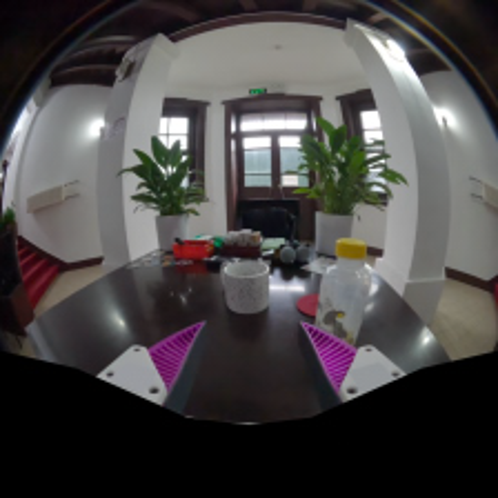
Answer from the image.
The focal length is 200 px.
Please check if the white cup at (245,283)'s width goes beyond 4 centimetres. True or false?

True

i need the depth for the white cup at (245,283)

34.2 centimetres

